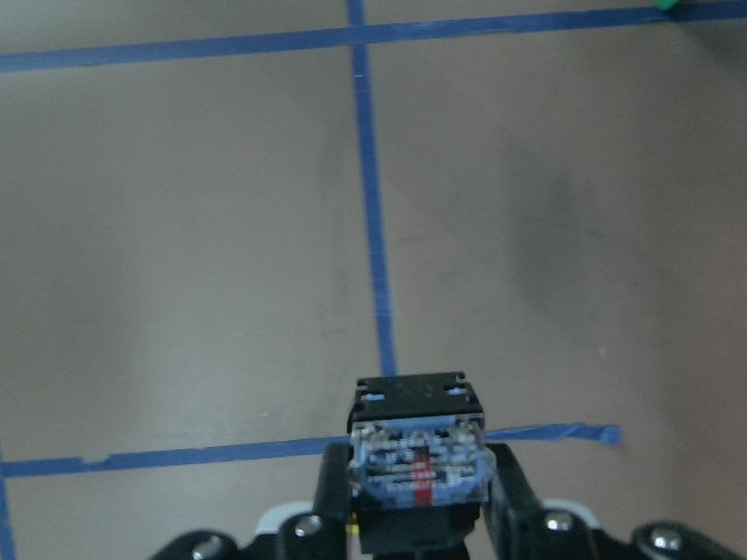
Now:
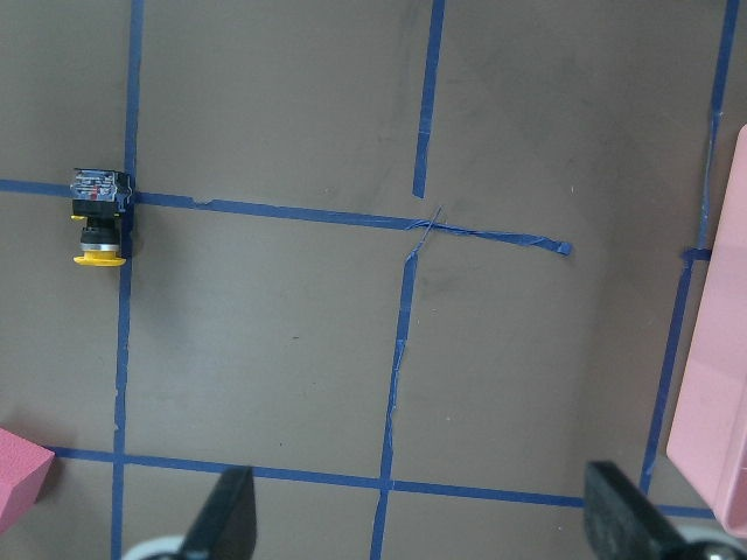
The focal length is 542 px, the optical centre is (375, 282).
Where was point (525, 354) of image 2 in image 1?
out of view
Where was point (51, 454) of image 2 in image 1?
out of view
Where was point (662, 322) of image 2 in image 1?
out of view
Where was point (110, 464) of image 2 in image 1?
out of view
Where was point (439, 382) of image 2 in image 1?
out of view
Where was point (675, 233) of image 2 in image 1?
out of view
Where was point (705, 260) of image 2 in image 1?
out of view
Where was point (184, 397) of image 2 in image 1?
out of view
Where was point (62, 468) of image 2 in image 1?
out of view
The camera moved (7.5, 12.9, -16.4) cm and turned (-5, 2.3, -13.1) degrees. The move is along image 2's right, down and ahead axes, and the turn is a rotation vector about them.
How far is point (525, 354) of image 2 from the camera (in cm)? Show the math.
Same point in image 1: out of view, so can't triangulate
Depth by eye ≈ 47.1 cm
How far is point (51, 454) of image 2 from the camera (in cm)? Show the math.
Same point in image 1: out of view, so can't triangulate
Depth by eye ≈ 48.3 cm
